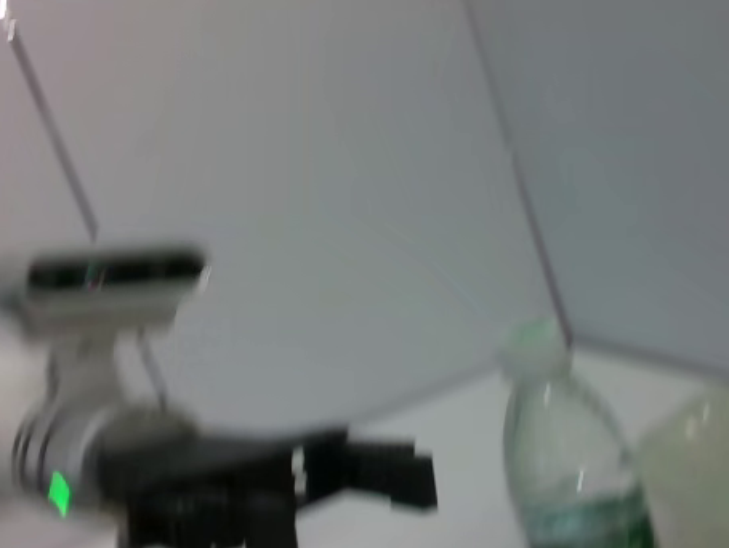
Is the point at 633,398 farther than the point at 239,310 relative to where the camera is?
No

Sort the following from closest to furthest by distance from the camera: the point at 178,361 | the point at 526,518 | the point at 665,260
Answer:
the point at 526,518 < the point at 665,260 < the point at 178,361

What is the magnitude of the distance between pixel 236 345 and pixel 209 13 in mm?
296

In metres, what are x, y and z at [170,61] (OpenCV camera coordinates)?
(-0.167, -0.184, 0.864)

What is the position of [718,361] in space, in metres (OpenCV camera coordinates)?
(0.282, 0.070, 0.758)

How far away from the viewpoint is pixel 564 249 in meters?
0.930

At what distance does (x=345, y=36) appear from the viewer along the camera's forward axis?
908 millimetres

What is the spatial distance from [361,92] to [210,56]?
13.9 centimetres

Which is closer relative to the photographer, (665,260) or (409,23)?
(665,260)

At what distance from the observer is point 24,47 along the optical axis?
0.829 metres

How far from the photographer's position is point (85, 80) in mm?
845

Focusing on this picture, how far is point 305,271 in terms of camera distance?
0.914m

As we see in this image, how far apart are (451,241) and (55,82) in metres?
0.381

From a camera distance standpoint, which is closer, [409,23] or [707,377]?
[707,377]

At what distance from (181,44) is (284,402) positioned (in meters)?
0.337

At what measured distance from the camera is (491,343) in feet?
3.196

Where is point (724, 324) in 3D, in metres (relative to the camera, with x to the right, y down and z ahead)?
(0.278, 0.039, 0.733)

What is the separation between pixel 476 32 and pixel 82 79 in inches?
14.30

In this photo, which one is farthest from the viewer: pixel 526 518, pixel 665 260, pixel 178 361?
pixel 178 361

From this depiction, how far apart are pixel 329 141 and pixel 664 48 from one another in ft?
1.100

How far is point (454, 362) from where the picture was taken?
0.966m

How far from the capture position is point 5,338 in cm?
83.1

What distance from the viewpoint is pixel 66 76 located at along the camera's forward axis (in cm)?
83.9
